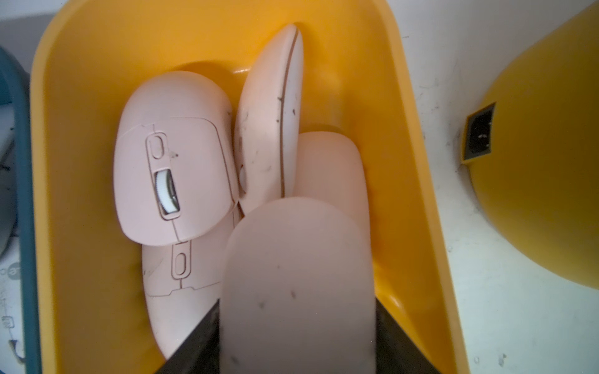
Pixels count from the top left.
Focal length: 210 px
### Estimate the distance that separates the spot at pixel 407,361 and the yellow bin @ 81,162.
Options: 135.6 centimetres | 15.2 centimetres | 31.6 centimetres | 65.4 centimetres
15.2 centimetres

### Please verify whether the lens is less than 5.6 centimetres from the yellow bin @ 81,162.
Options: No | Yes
No

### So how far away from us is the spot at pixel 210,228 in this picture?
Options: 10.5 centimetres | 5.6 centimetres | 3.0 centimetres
10.5 centimetres

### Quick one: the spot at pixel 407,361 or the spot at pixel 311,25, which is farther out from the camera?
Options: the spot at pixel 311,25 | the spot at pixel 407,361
the spot at pixel 311,25

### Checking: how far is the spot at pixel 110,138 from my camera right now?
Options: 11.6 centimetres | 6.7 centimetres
11.6 centimetres

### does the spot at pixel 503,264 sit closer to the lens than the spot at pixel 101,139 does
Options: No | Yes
No

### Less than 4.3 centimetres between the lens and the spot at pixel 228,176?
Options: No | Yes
No

